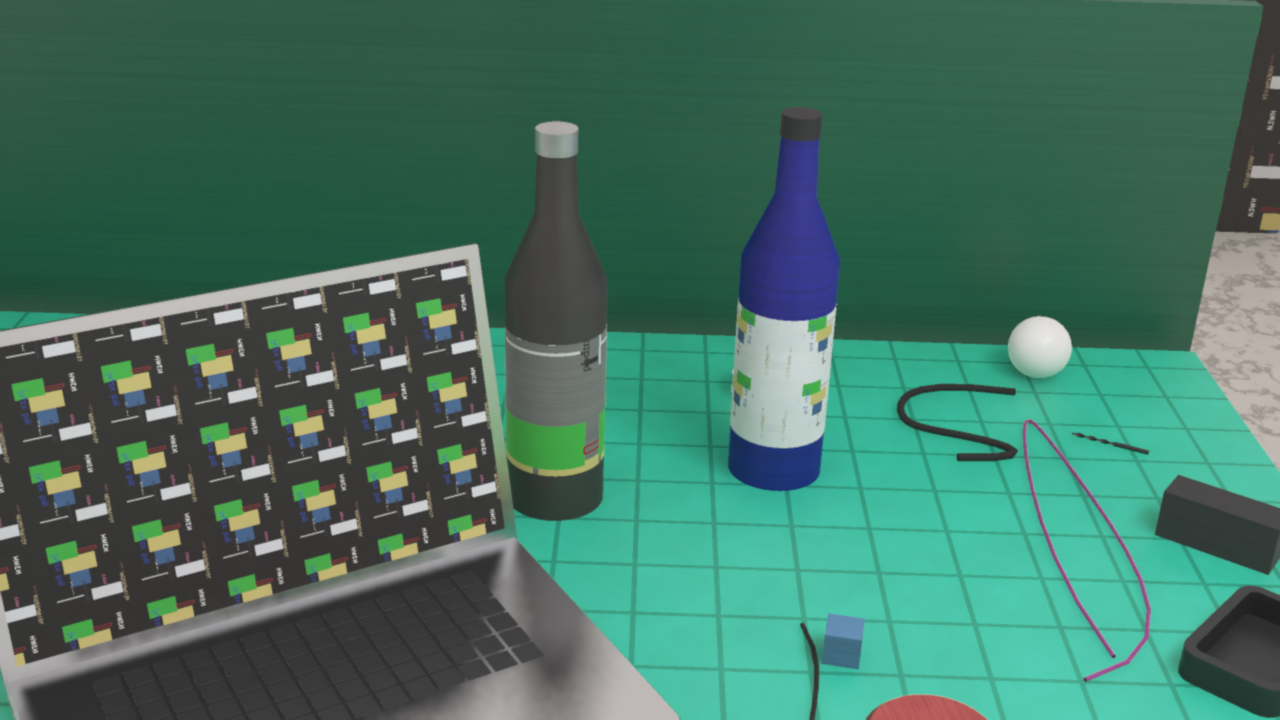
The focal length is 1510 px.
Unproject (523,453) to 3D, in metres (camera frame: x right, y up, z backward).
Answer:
(-0.088, -0.071, -1.144)

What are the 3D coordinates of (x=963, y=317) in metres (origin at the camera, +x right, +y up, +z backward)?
(0.320, 0.042, -1.500)

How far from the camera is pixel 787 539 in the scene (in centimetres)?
114.9

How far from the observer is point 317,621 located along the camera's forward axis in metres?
1.018

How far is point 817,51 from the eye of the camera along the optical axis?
1384 mm

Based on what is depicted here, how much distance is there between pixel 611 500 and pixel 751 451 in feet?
0.387

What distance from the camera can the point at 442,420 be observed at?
1.076 m

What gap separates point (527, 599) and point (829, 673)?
0.213 meters

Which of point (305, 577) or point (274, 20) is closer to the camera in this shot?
point (305, 577)

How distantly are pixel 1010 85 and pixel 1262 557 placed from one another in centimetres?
49.8

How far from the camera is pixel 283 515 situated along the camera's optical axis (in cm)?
102.7

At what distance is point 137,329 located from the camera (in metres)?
0.962

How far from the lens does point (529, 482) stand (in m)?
1.152

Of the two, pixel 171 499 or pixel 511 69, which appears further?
pixel 511 69

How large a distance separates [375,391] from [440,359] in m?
0.052

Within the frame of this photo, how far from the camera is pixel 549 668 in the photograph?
98.2cm

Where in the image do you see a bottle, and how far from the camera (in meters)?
[785, 323], 1.146 meters

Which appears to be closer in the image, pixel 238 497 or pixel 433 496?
pixel 238 497
